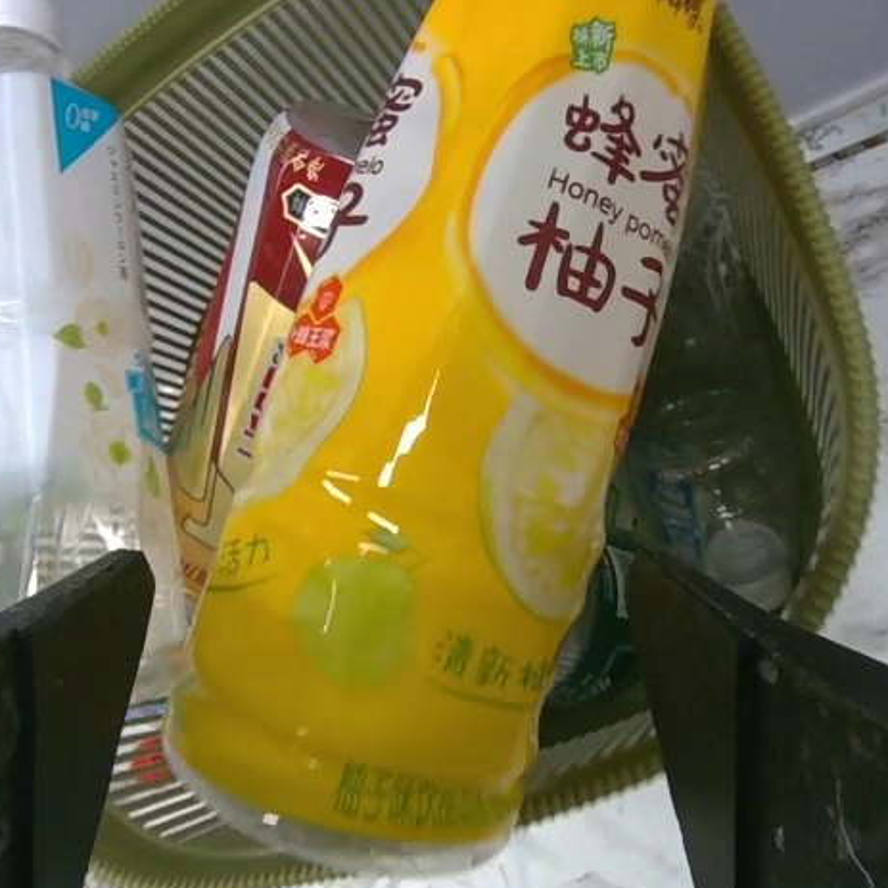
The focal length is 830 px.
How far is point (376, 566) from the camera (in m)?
0.126
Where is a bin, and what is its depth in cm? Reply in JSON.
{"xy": [831, 380], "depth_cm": 16.0}
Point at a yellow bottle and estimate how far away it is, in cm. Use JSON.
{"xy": [447, 419], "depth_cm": 12.7}
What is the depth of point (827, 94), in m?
0.454
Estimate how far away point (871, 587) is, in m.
0.403
